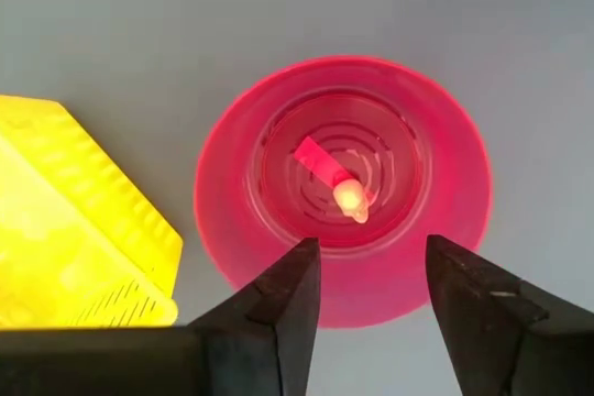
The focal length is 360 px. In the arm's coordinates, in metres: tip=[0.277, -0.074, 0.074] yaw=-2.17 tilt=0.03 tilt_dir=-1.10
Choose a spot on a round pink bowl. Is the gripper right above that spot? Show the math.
Round pink bowl: pixel (376, 113)
Where the gripper would land: (357, 189)
Error right in the picture ~ 0.009 m
Error up in the picture ~ 0.034 m
Picture right, in the arm's axes = (cos(yaw), sin(yaw)) = (cos(-2.17), sin(-2.17)) = (-0.564, -0.826)
Picture up, in the arm's axes = (-sin(yaw), cos(yaw)) = (0.826, -0.564)
Move = error right * picture right + error up * picture up = 0.009 * (-0.564, -0.826) + 0.034 * (0.826, -0.564) = (0.023, -0.027) m
Target = tip + move = (0.277, -0.074) + (0.023, -0.027) = (0.300, -0.101) m
Length of the move = sqrt(0.023**2 + (-0.027)**2) = 0.035 m
Lined up (within 0.02 m)? 0.035 >= 0.02, so no
